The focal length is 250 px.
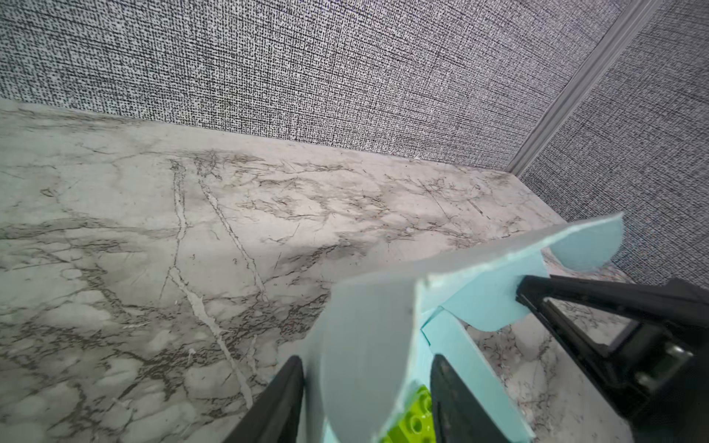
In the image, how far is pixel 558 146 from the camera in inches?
26.29

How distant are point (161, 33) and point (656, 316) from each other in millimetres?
527

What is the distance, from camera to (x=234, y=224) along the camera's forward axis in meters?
0.262

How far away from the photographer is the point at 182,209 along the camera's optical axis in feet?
0.829

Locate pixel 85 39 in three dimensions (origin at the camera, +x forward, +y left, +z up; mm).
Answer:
(298, 334, 211)

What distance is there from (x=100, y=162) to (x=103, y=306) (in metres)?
0.170

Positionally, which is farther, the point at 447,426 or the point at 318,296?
the point at 318,296

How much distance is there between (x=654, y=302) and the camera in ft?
0.424

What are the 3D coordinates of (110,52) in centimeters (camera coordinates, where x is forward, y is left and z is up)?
(31.1, 32.0, 20.6)

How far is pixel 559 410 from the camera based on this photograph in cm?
24.1

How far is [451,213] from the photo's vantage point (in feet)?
1.420

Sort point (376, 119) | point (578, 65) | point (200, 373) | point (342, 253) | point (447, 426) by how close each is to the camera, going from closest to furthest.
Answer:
point (447, 426)
point (200, 373)
point (342, 253)
point (376, 119)
point (578, 65)

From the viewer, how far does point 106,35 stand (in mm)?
301

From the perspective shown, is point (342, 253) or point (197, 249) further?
point (342, 253)

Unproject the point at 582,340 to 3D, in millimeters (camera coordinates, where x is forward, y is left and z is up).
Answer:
(155, -137, -66)

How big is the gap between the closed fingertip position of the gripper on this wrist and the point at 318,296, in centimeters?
15.1

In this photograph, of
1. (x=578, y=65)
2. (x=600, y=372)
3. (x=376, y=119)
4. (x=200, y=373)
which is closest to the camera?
(x=600, y=372)

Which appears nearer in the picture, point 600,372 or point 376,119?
point 600,372

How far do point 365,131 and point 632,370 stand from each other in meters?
0.474

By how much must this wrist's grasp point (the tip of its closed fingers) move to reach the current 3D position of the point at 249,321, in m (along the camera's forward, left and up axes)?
(0.108, 0.094, -0.021)

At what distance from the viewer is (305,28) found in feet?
1.209

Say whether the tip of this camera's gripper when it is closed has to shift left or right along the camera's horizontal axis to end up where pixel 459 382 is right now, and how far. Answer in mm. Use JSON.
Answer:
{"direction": "right", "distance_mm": 30}

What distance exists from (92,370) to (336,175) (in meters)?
0.315

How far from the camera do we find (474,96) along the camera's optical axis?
555 mm

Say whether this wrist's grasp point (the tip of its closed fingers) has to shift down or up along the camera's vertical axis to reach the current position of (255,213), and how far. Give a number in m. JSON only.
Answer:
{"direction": "up", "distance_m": 0.066}

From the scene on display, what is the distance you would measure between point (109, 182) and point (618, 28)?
0.945 metres

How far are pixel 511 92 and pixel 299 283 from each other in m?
0.641
